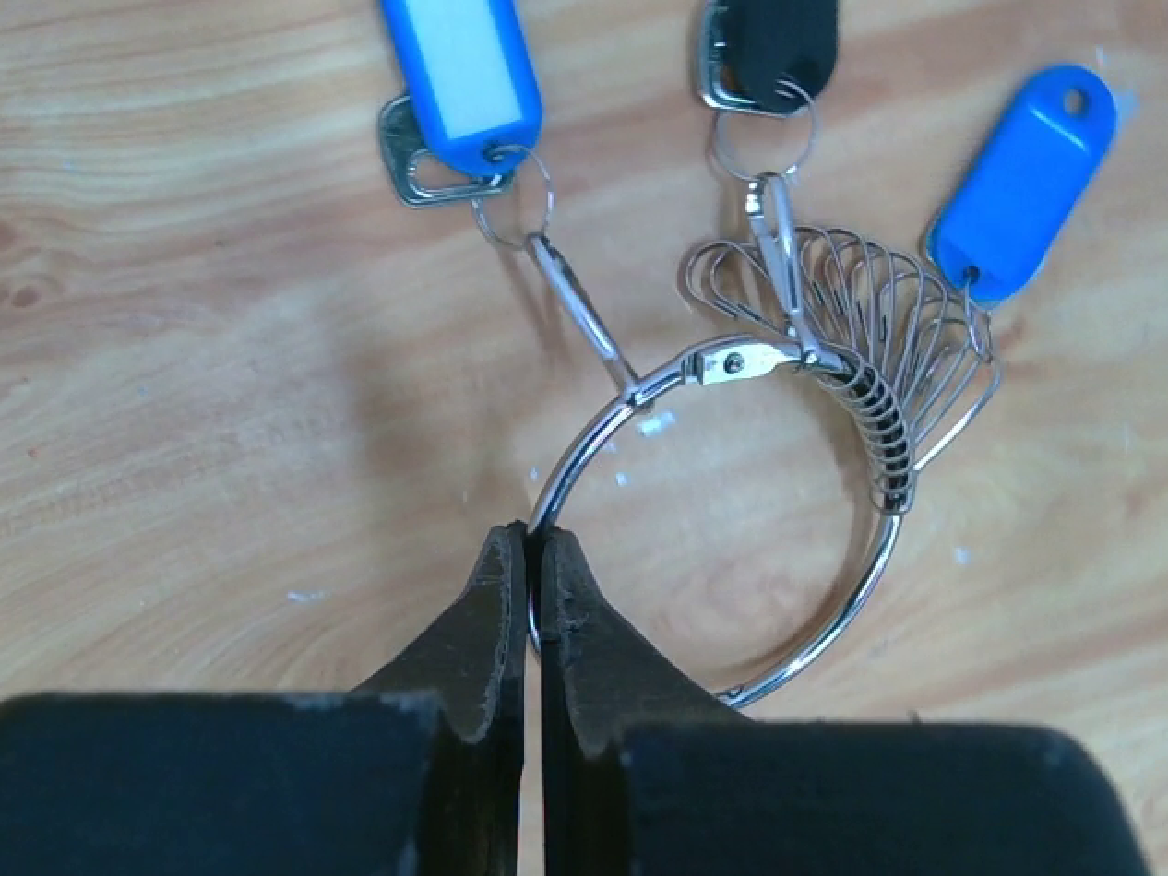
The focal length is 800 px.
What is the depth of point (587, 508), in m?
0.164
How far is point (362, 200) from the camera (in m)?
0.145
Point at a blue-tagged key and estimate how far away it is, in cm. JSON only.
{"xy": [1002, 216], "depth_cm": 15.6}
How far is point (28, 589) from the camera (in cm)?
15.2
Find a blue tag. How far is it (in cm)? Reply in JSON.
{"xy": [460, 41], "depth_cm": 13.4}
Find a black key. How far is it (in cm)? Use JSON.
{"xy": [779, 59], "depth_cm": 14.5}
